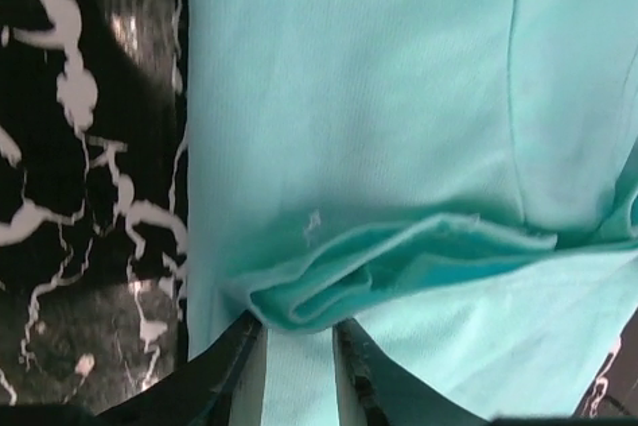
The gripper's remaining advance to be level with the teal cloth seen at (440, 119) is 5.4 cm.
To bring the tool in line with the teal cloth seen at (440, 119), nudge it right.
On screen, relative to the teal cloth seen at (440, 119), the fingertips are lower.
